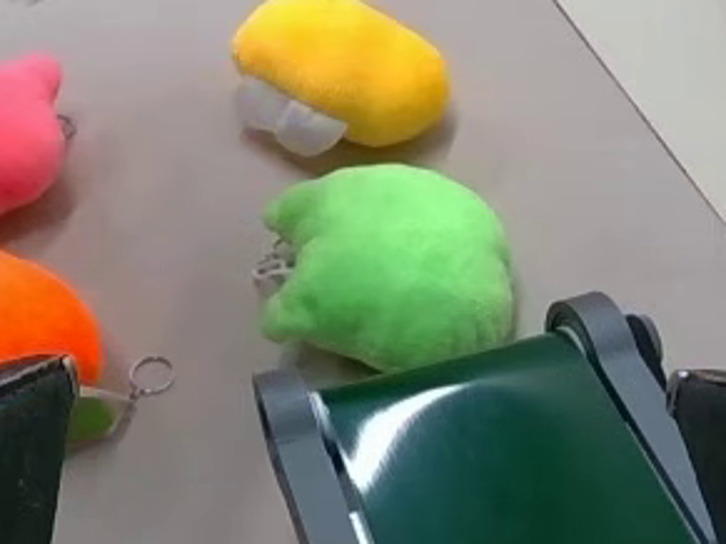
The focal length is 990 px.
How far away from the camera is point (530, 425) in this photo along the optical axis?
289 millimetres

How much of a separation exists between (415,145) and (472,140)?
0.03 metres

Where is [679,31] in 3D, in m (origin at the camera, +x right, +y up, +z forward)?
(0.166, 0.126, 0.536)

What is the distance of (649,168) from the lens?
18.12 inches

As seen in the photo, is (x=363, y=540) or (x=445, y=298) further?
(x=445, y=298)

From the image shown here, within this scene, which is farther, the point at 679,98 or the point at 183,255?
the point at 679,98

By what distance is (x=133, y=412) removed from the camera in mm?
360

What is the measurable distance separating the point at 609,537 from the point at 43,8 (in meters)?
0.43

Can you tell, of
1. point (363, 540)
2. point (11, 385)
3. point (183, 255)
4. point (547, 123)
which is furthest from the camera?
point (547, 123)

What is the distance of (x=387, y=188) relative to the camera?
1.239ft

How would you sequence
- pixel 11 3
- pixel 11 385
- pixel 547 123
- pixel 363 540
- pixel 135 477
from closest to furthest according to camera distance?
1. pixel 11 385
2. pixel 363 540
3. pixel 135 477
4. pixel 547 123
5. pixel 11 3

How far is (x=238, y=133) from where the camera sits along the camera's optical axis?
18.51 inches

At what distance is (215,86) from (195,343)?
0.538 ft

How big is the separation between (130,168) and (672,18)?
0.978 ft

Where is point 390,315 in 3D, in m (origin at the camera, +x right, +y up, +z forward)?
(0.009, -0.015, 0.346)

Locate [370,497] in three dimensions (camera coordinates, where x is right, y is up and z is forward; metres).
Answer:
(0.002, -0.063, 0.271)

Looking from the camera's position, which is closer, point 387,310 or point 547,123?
point 387,310

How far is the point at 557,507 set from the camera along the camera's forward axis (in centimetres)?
27.0

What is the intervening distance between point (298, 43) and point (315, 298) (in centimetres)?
14.8

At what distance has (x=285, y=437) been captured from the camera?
279mm

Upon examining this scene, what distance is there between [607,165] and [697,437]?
14.74 inches

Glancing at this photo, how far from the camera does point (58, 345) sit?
0.34 m

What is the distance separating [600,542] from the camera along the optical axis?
263 mm
